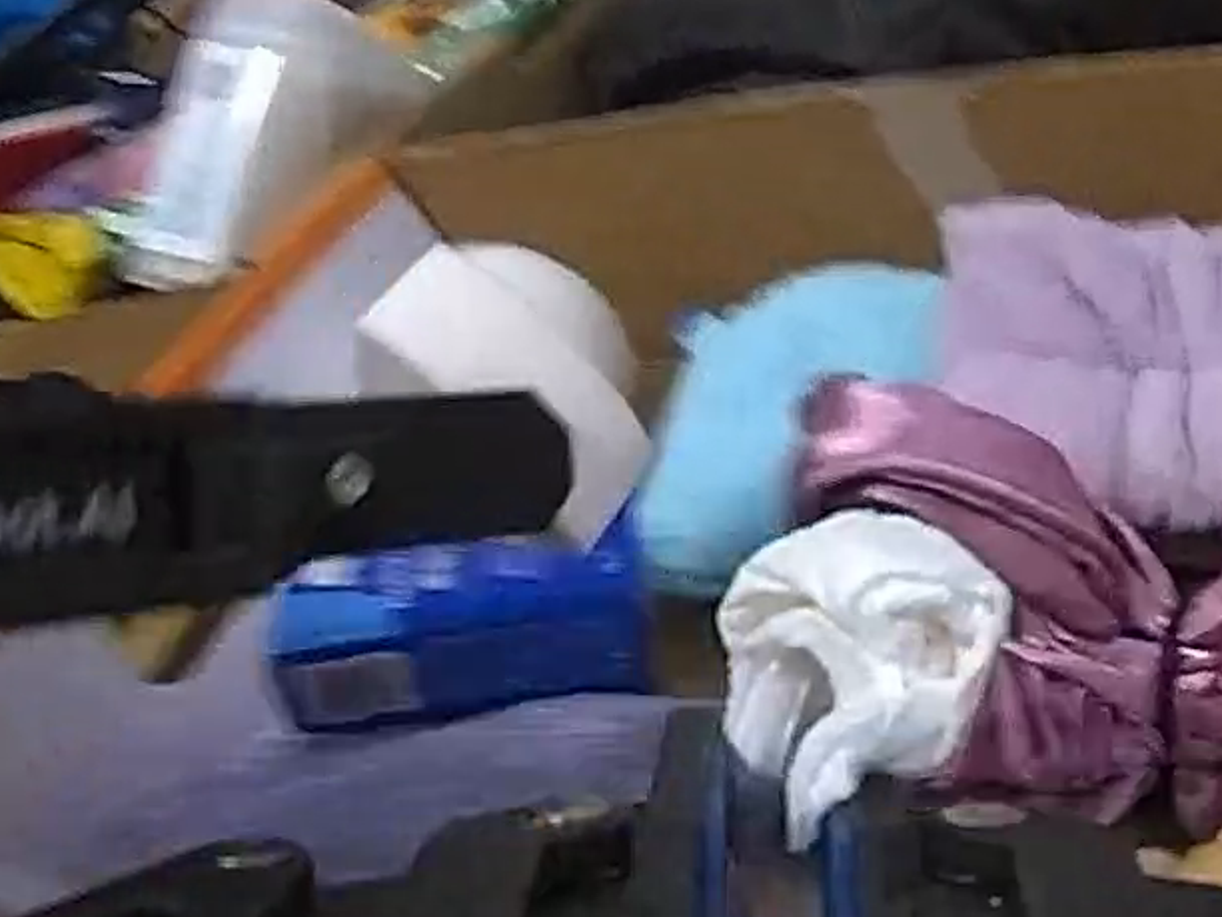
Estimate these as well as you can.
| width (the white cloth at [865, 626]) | 2.7 cm |
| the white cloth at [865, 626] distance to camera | 12.7 cm |
